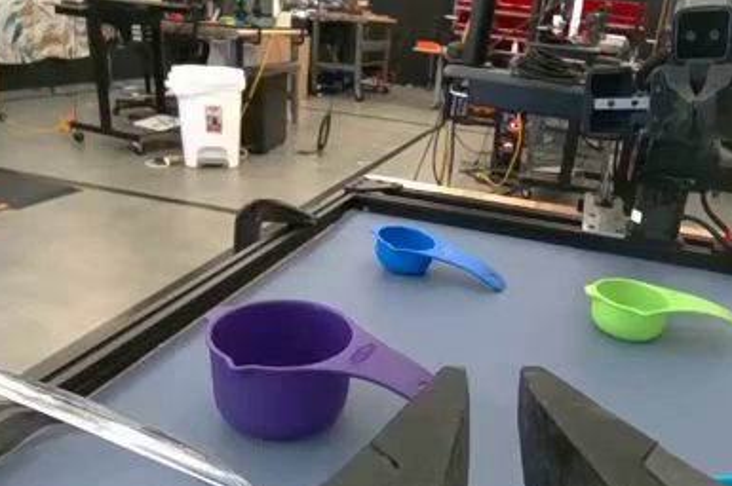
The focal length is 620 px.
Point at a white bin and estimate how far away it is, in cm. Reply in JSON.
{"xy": [208, 86], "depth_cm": 382.5}
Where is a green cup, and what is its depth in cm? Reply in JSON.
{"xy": [634, 306], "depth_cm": 53.3}
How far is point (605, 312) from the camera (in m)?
0.508
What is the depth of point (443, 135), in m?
1.416
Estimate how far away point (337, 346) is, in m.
0.390
